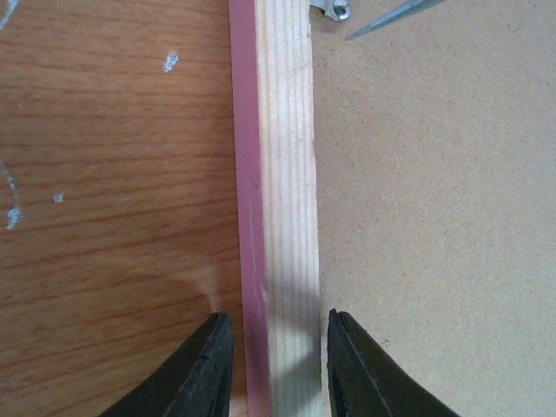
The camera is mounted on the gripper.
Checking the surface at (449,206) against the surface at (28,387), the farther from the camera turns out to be the surface at (449,206).
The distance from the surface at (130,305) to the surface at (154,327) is 0.9 centimeters.
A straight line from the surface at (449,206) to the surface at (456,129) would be 2.9 centimeters long.
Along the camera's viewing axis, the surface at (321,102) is 10.2 centimeters out.
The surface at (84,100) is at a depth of 8.3 centimeters.
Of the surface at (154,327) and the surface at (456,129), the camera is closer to the surface at (154,327).
